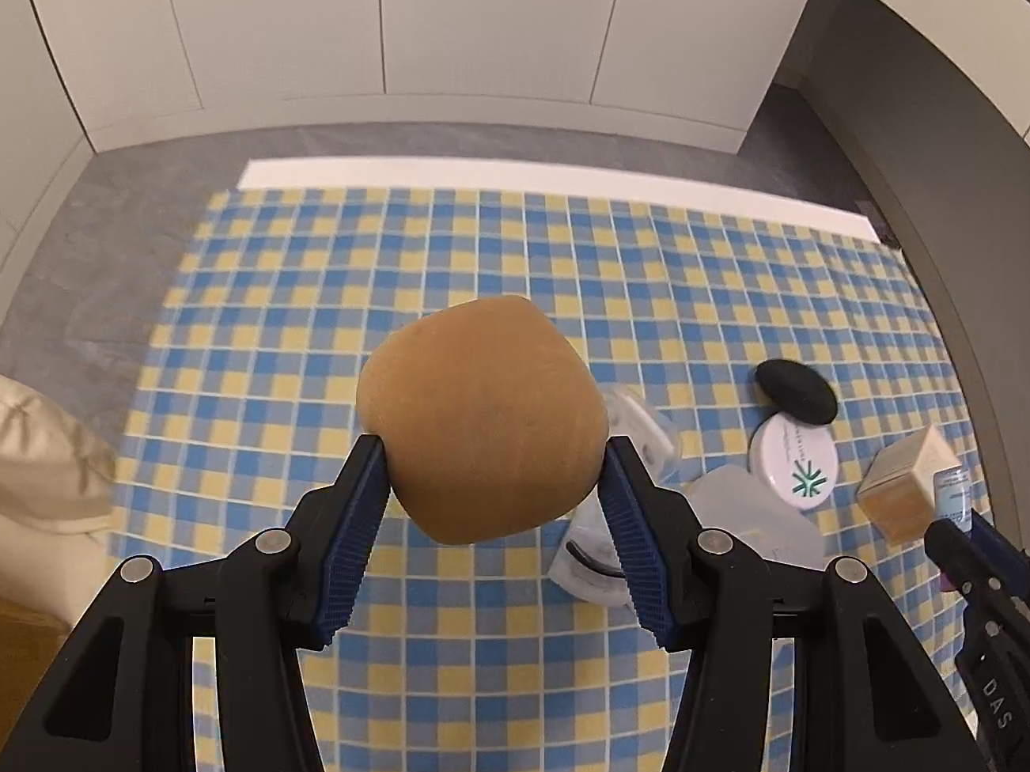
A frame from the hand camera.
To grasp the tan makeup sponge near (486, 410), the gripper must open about 5.2 centimetres.
